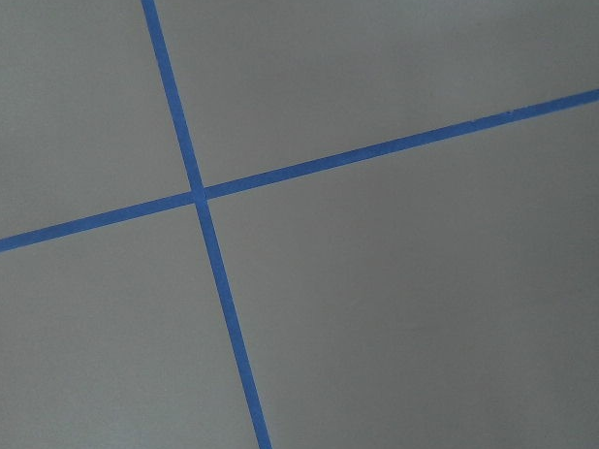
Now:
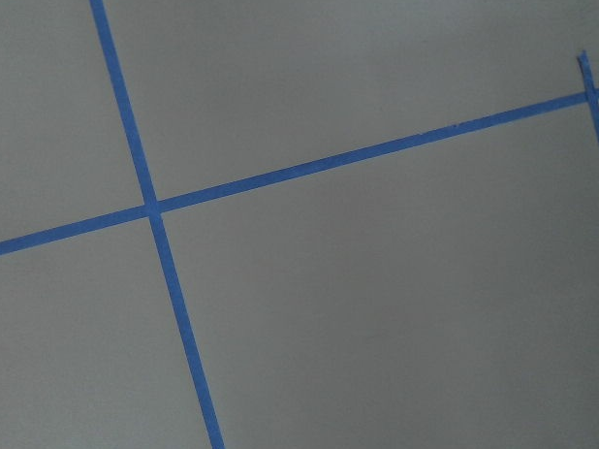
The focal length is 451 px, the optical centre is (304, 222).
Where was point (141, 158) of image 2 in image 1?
[187, 144]
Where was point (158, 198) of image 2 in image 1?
[204, 184]
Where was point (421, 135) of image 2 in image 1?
[473, 121]
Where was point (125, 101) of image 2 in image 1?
[173, 86]
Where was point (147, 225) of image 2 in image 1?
[194, 212]
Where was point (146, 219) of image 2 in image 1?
[193, 206]
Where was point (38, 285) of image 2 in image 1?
[87, 270]
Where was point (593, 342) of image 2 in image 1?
out of view
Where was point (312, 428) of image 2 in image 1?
[356, 420]
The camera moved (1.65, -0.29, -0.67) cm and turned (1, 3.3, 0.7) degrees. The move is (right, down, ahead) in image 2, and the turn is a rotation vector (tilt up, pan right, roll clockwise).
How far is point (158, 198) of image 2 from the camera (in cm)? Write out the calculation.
In image 1: (204, 184)
Lens distortion: small
Corrected for the turn = (204, 184) rotated by (-1, -3.3, -0.7) degrees = (176, 193)
Parallax in x = 176 - 158 = 18 px
Pixels from centre = 176 - 304 = -128 px
Depth = (focal length * move right - pixels from centre * move ahead) / parallax = (451 * 1.65 - (-128) * (-0.67)) / 18 = (744.15 - 85.76) / 18 = 658.39 / 18 = 36.6 cm
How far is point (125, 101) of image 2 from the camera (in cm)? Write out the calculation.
In image 1: (173, 86)
Lens distortion: small
Corrected for the turn = (173, 86) rotated by (-1, -3.3, -0.7) degrees = (143, 94)
Parallax in x = 143 - 125 = 18 px
Pixels from centre = 143 - 304 = -161 px
Depth = (focal length * move right - pixels from centre * move ahead) / parallax = (451 * 1.65 - (-161) * (-0.67)) / 18 = (744.15 - 107.87) / 18 = 636.28 / 18 = 35.3 cm
